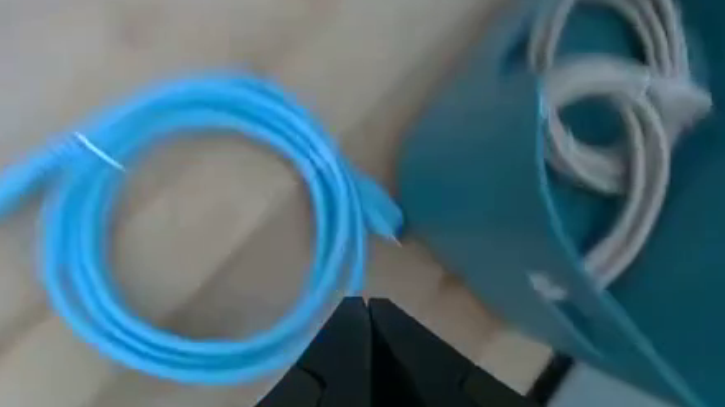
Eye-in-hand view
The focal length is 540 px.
How far is the bin wall at pixel [475, 234] from where the picture was taken (centimetres)?
=> 22.7
How far is pixel [241, 384] from where the picture was taken (centimetres)?
=> 24.3
How far is pixel [480, 254] from where the picture was taken (centimetres)?
=> 23.7
How far is pixel [664, 46] from where the picture was taken (centimetres)?
=> 35.1
How far is pixel [317, 91] from where the picture was taken (centimetres)?
=> 26.6
How far is pixel [673, 32] from where the picture was taken (centimetres)?
=> 35.5
What distance separates pixel [508, 195] from the camera (centimetres)?
=> 19.2
